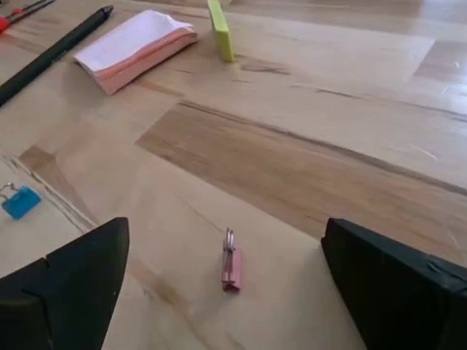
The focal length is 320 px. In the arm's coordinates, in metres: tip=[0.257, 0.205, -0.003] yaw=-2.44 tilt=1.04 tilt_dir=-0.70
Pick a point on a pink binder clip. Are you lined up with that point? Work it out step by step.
Pink binder clip: at (231, 266)
Spot straight below the gripper: (236, 245)
Offset right in the picture: about -0.003 m
Offset up in the picture: about -0.008 m
Picture right, in the arm's axes = (cos(yaw), sin(yaw)) = (cos(-2.44), sin(-2.44)) = (-0.764, -0.645)
Picture up, in the arm's axes = (-sin(yaw), cos(yaw)) = (0.645, -0.764)
Move = offset right * picture right + offset up * picture up = -0.003 * (-0.764, -0.645) + (-0.008) * (0.645, -0.764) = (-0.003, 0.008) m
New position = tip + move = (0.257, 0.205) + (-0.003, 0.008) = (0.254, 0.213) m
Distance to move = sqrt((-0.003)^2 + 0.008^2) = 0.009 m
Lined up (within 0.02 m)? 0.009 < 0.02, so yes
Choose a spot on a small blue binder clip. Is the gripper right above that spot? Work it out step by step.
Small blue binder clip: at (17, 204)
Spot straight below the gripper: (236, 245)
Offset right in the picture: about -0.108 m
Offset up in the picture: about 0.032 m
Picture right, in the arm's axes = (cos(yaw), sin(yaw)) = (cos(-2.44), sin(-2.44)) = (-0.764, -0.645)
Picture up, in the arm's axes = (-sin(yaw), cos(yaw)) = (0.645, -0.764)
Move = offset right * picture right + offset up * picture up = -0.108 * (-0.764, -0.645) + 0.032 * (0.645, -0.764) = (0.103, 0.045) m
New position = tip + move = (0.257, 0.205) + (0.103, 0.045) = (0.360, 0.250) m
Distance to move = sqrt(0.103^2 + 0.045^2) = 0.112 m
Lined up (within 0.02 m)? 0.112 >= 0.02, so no
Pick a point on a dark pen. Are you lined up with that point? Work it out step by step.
Dark pen: at (55, 52)
Spot straight below the gripper: (236, 245)
Offset right in the picture: about -0.136 m
Offset up in the picture: about 0.184 m
Picture right, in the arm's axes = (cos(yaw), sin(yaw)) = (cos(-2.44), sin(-2.44)) = (-0.764, -0.645)
Picture up, in the arm's axes = (-sin(yaw), cos(yaw)) = (0.645, -0.764)
Move = offset right * picture right + offset up * picture up = -0.136 * (-0.764, -0.645) + 0.184 * (0.645, -0.764) = (0.223, -0.053) m
New position = tip + move = (0.257, 0.205) + (0.223, -0.053) = (0.480, 0.152) m
Distance to move = sqrt(0.223^2 + (-0.053)^2) = 0.229 m
Lined up (within 0.02 m)? 0.229 >= 0.02, so no
